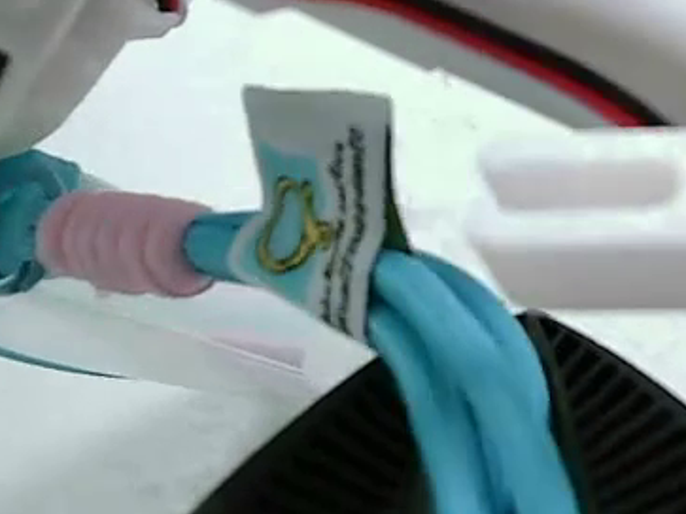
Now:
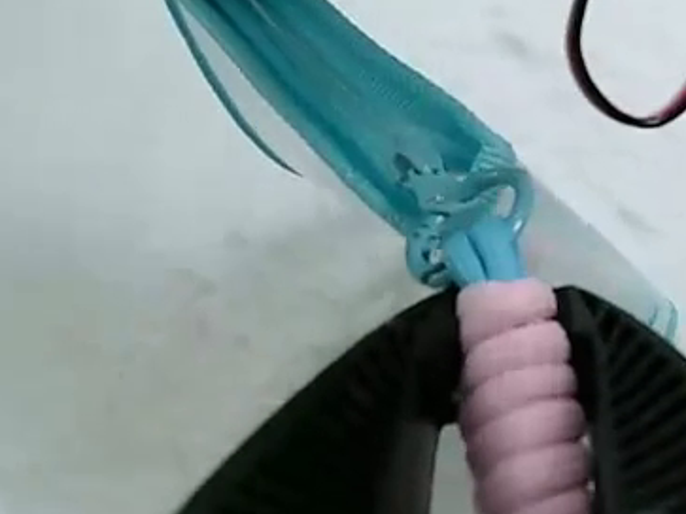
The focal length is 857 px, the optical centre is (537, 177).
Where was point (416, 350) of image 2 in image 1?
on the gripper
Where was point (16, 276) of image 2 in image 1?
out of view
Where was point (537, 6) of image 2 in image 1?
[407, 120]
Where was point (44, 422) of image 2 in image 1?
out of view
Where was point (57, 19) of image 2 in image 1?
out of view
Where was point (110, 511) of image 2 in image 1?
out of view
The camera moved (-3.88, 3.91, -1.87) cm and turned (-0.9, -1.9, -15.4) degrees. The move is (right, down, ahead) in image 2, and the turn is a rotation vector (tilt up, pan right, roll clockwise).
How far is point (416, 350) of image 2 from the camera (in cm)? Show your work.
Same point in image 1: it moves with the camera, so can't triangulate
Depth by eye ≈ 11.6 cm
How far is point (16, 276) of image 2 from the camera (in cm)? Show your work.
Same point in image 1: out of view, so can't triangulate
Depth by eye ≈ 36.0 cm
